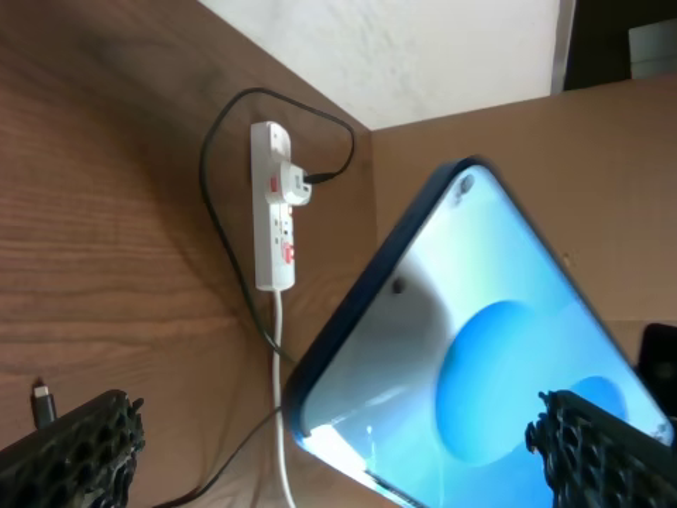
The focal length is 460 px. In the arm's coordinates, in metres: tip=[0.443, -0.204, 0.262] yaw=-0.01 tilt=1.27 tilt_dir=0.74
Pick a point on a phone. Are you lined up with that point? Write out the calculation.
Phone: at (464, 330)
Where the gripper would land, going straight down: (330, 416)
Offset right in the picture: about 0.020 m
Offset up in the picture: about 0.019 m
Picture right, in the arm's axes = (cos(yaw), sin(yaw)) = (cos(-0.01), sin(-0.01)) = (1.000, -0.010)
Picture up, in the arm's axes = (-sin(yaw), cos(yaw)) = (0.010, 1.000)
Move = offset right * picture right + offset up * picture up = 0.020 * (1.000, -0.010) + 0.019 * (0.010, 1.000) = (0.020, 0.019) m
New position = tip + move = (0.443, -0.204) + (0.020, 0.019) = (0.463, -0.185) m
Distance to move = sqrt(0.020^2 + 0.019^2) = 0.028 m
Lined up (within 0.02 m)? 0.028 >= 0.02, so no
